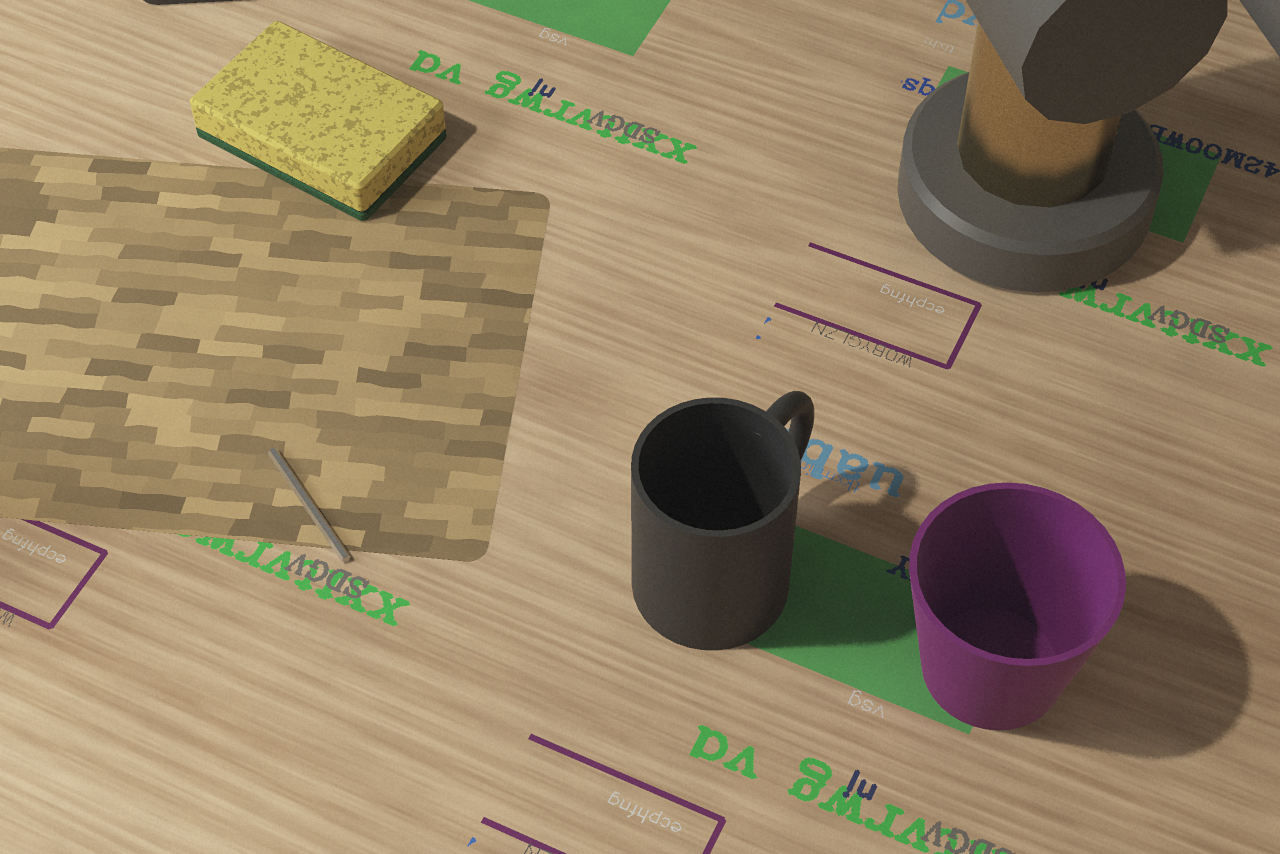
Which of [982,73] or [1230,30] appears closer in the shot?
[982,73]

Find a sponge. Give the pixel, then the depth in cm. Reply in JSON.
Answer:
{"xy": [319, 119], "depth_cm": 107.3}

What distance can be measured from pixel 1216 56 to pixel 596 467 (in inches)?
16.27

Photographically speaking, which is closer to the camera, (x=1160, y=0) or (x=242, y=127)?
(x=1160, y=0)

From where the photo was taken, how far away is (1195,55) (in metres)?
0.947

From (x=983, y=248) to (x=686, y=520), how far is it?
0.650 ft

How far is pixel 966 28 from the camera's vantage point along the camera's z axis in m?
1.148

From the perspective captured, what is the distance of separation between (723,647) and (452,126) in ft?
1.090

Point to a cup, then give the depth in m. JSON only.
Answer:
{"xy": [1010, 600], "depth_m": 0.929}

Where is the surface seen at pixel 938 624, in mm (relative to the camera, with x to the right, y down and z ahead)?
(116, 77, 846)

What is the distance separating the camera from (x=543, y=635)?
931mm

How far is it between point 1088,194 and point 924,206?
0.078 m

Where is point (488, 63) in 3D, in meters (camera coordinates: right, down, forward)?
(-0.079, -0.189, 1.133)

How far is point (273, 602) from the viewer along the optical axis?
0.941 meters

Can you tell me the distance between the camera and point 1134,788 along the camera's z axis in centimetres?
88.9

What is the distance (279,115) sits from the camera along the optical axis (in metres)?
1.074

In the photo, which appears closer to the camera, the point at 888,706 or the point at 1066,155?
the point at 888,706

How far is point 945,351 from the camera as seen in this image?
1021 millimetres

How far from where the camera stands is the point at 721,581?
2.894ft
